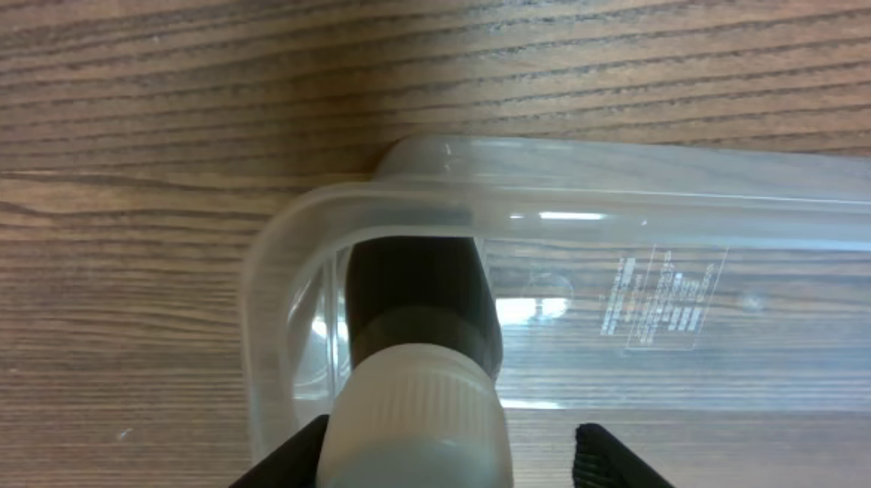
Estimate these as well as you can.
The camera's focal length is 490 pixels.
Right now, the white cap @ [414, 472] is 1 in from the gripper tips.
